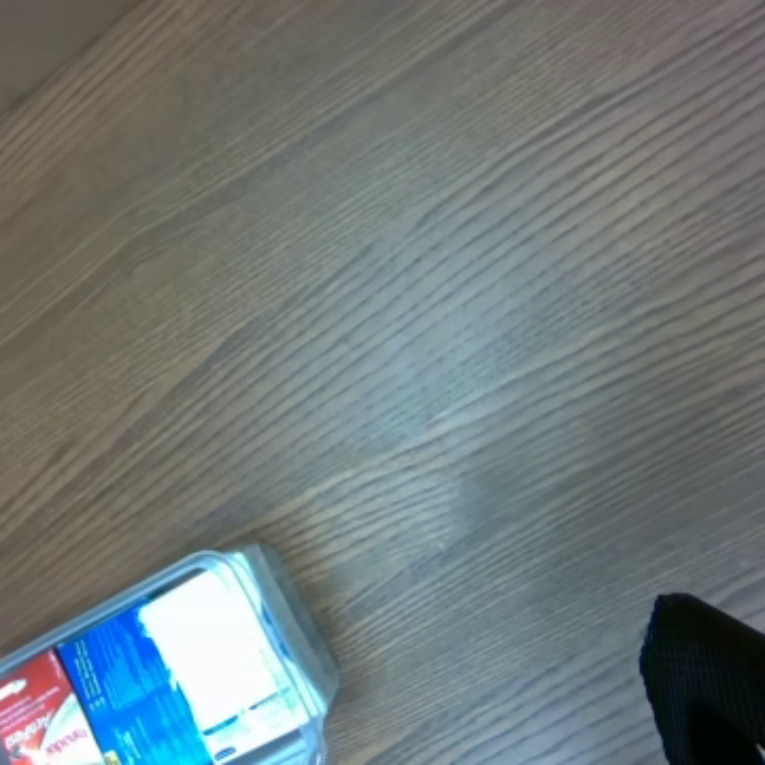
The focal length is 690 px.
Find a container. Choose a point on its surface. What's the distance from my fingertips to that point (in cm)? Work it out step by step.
Where the fingertips would meet: at (304, 632), depth ≈ 9.5 cm
Container: at (181, 676), depth ≈ 43.4 cm
Forward = object depth - fingertip depth = 43.4 - 9.5 = 33.9 cm
Right of the fingertips ≈ -7.9 cm
Down from the fingertips ≈ 15.3 cm
Straight-line distance = √(forward² + right² + down²) = √(33.9² + (-7.9)² + 15.3²) = 38.0 cm
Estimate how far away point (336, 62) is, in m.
0.465
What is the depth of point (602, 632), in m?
0.409
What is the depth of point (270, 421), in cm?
47.2
